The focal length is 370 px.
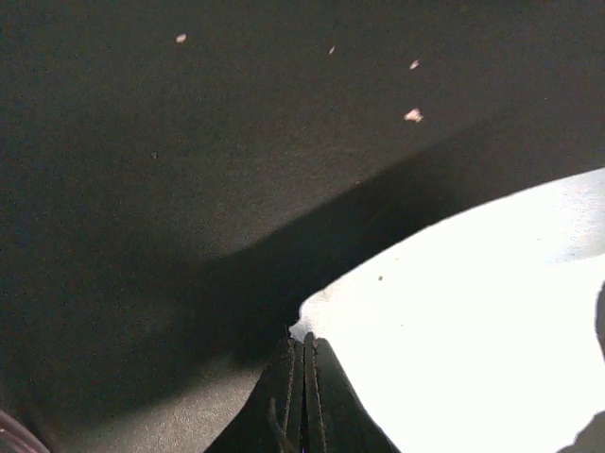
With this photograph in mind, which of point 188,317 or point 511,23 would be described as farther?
point 511,23

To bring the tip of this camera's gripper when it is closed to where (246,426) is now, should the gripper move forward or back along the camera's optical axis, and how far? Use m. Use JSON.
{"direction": "back", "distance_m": 0.040}

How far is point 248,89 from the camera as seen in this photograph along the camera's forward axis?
0.368 feet

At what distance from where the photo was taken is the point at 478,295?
5.49 inches

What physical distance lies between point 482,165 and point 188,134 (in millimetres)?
109

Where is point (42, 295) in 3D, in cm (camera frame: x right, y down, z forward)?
(-6.9, 1.8, 9.6)

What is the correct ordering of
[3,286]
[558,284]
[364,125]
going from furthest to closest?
[558,284] > [364,125] > [3,286]

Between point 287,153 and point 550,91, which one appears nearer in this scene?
point 287,153

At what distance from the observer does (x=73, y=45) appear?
9.6 cm

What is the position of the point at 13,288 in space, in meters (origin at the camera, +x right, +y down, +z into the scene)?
(-0.075, 0.015, 0.094)

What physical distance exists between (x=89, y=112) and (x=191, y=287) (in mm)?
55

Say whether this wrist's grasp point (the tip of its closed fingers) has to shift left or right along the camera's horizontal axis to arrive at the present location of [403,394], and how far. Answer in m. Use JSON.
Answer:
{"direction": "right", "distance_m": 0.035}

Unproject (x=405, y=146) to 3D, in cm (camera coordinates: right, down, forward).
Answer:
(3.6, -2.9, 13.1)

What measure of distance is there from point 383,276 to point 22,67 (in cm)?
11.9

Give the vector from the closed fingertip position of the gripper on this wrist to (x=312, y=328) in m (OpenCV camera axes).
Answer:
(0.002, -0.001, 0.023)

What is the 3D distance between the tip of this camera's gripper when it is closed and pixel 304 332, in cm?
2.3

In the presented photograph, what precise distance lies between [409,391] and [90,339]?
0.105 meters

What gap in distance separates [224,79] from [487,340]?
131 mm

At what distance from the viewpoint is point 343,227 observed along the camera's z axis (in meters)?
0.125

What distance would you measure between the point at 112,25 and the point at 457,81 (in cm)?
11.6

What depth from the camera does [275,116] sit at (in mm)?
115

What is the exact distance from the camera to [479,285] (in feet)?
0.458

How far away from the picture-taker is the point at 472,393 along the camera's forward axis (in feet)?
0.452

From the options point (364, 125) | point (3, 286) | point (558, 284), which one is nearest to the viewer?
point (3, 286)

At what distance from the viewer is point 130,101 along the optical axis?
10.1 centimetres

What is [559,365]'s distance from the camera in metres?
0.152

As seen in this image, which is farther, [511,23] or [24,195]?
[511,23]
